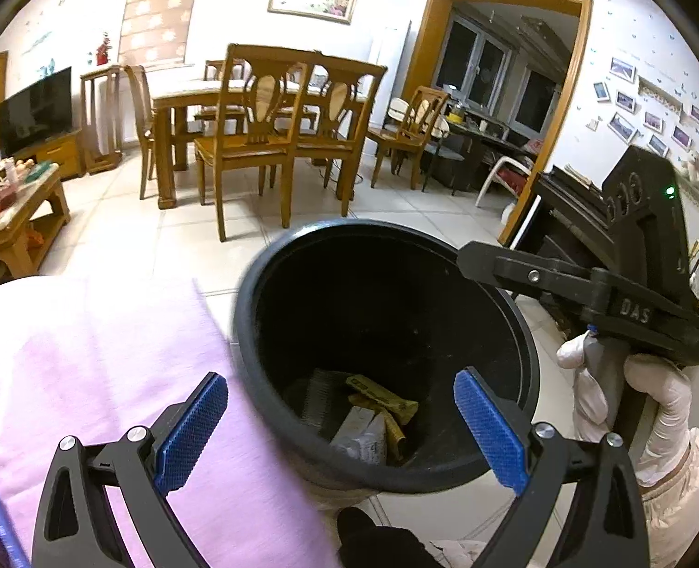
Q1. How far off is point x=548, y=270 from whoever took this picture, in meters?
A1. I'd say 0.115 m.

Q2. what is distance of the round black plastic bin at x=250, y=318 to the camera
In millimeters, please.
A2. 195 mm, roughly.

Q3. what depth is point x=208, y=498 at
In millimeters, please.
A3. About 105 mm from the camera.

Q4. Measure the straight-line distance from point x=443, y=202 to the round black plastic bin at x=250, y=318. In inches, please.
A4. About 110.0 in apart.

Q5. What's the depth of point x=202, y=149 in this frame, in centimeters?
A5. That's 130.5 cm.

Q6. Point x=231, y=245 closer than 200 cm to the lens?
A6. yes

